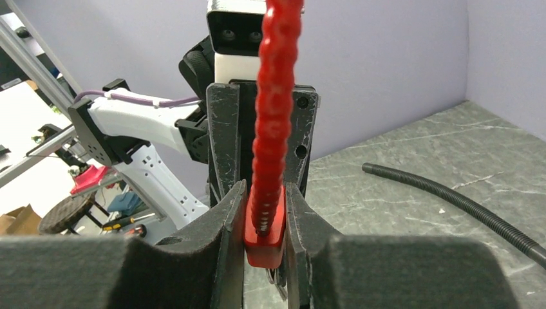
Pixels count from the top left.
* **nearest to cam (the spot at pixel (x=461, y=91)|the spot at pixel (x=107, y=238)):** the spot at pixel (x=107, y=238)
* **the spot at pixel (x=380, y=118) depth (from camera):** 32.8 inches
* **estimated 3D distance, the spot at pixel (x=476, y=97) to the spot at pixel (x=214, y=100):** 33.5 inches
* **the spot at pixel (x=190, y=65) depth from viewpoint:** 10.5 inches
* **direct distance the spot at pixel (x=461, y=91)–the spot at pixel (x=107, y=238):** 38.5 inches
